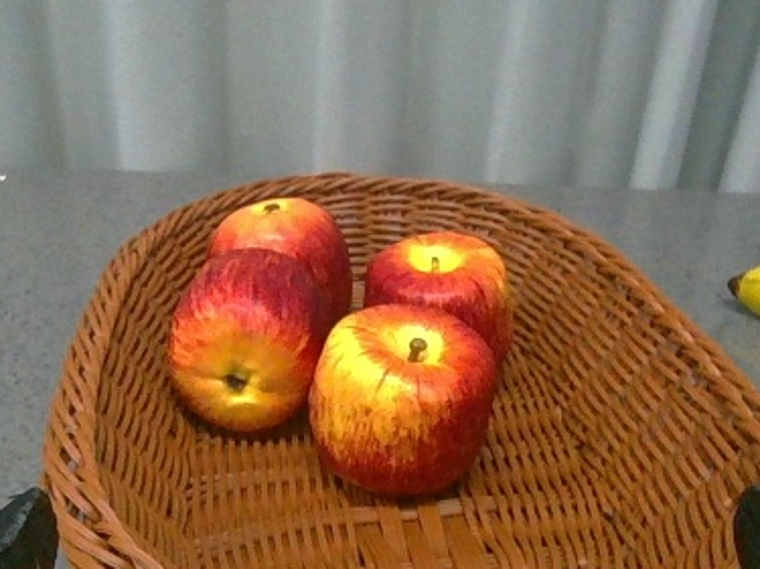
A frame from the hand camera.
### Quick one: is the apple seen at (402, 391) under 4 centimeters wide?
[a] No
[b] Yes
[a] No

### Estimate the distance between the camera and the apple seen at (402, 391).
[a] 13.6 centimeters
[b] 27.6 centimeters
[b] 27.6 centimeters

